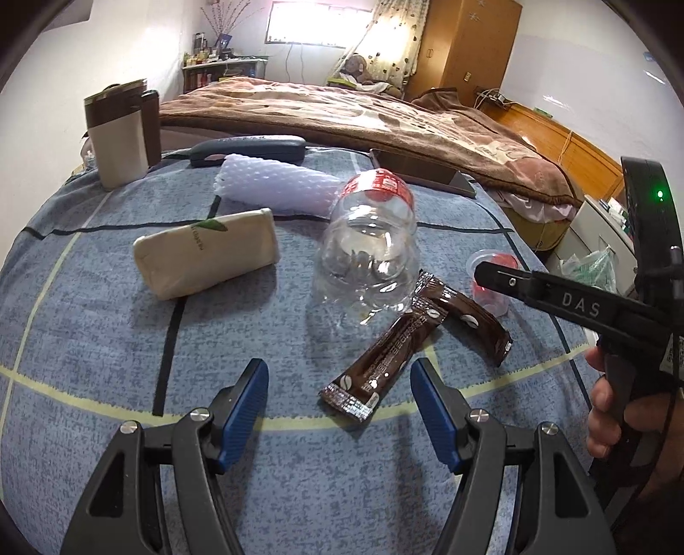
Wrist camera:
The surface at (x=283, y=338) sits 144 millimeters from the camera.
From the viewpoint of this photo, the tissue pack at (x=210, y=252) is 132 millimeters away.
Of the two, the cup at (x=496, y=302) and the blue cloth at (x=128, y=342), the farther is the cup.
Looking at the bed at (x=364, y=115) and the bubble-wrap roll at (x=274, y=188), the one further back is the bed.
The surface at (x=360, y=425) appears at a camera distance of 119 millimeters.
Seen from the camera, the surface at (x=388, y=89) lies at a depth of 1868 millimeters.
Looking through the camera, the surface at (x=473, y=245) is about 238 millimeters away.
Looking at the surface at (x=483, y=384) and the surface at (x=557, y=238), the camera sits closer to the surface at (x=483, y=384).
